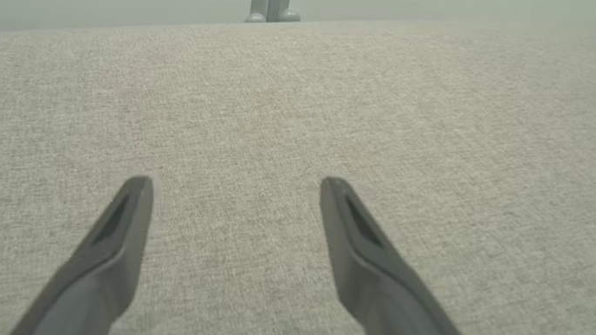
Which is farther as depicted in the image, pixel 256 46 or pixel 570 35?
pixel 570 35

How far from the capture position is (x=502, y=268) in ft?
0.533

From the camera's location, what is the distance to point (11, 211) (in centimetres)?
13.5

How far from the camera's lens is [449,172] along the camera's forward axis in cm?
19.7

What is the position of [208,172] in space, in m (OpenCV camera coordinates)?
(-0.036, 0.002, 0.170)

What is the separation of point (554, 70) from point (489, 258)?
0.207 meters

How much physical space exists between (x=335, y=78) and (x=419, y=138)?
0.061m

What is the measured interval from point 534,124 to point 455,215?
0.099 meters

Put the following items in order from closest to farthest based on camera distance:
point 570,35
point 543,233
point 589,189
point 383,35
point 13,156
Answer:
point 13,156, point 543,233, point 589,189, point 383,35, point 570,35

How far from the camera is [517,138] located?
228 millimetres

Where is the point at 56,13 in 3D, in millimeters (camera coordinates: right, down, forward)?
(-310, -202, 502)

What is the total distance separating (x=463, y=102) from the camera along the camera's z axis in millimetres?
247

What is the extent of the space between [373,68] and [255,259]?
0.159 meters

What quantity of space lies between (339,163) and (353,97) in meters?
0.057

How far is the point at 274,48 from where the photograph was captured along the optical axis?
0.866ft

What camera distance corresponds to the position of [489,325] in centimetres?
14.4

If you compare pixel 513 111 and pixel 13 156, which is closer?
pixel 13 156

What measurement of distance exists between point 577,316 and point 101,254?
6.01 inches

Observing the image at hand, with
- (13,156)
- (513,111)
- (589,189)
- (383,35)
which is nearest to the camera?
(13,156)

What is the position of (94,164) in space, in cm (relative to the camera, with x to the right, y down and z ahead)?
(-8.2, -0.1, 16.1)

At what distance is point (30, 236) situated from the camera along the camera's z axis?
0.427 ft

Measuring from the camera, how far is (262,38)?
10.77 inches
